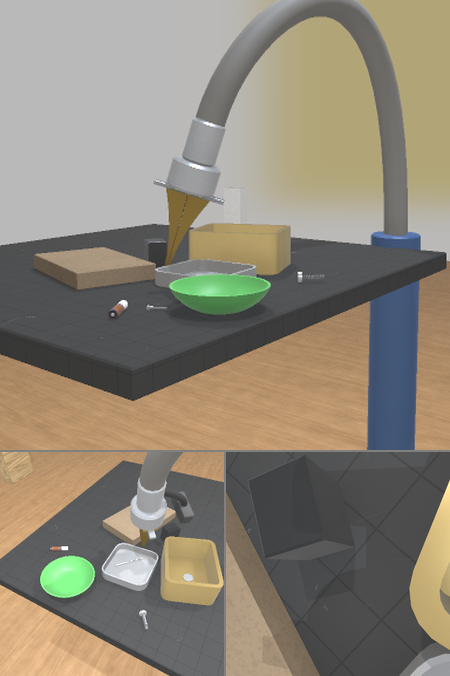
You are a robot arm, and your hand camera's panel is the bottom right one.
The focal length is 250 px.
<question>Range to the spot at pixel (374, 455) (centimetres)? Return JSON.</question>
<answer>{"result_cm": 13.2}</answer>
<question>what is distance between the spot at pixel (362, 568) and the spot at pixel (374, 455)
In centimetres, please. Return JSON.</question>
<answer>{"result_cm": 6.0}</answer>
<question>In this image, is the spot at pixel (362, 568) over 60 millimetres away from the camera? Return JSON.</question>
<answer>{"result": true}</answer>
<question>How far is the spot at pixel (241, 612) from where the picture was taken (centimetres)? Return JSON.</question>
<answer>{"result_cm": 13.6}</answer>
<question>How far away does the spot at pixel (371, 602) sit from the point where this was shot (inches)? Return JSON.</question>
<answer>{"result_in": 5.2}</answer>
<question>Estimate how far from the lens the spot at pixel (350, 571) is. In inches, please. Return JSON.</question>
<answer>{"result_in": 5.4}</answer>
